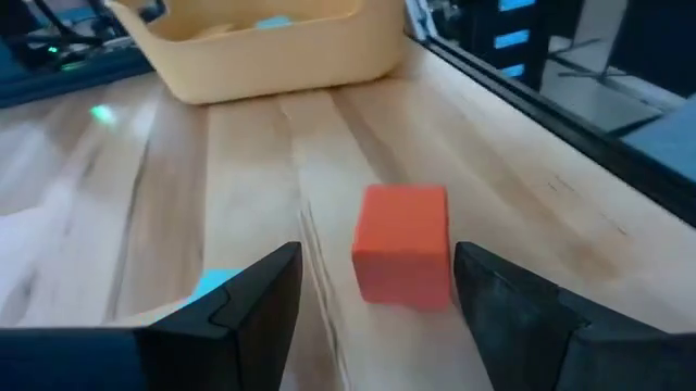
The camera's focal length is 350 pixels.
**Question:** Estimate the orange-red cube's real width, not how big it looks in the image.
**Answer:** About 28 mm.

**Question:** Need the orange-red cube's length.
**Answer:** About 41 mm.

**Question:** I'm trying to tell which is farther from the camera, the orange-red cube or the yellow bin.
**Answer:** The yellow bin.

